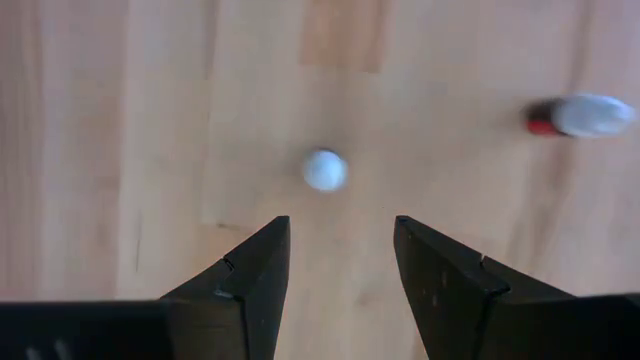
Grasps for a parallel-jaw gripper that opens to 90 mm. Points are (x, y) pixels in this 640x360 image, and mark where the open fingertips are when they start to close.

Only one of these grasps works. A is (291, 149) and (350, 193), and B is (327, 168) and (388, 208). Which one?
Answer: A

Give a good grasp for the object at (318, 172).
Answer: [[286, 169], [359, 167]]

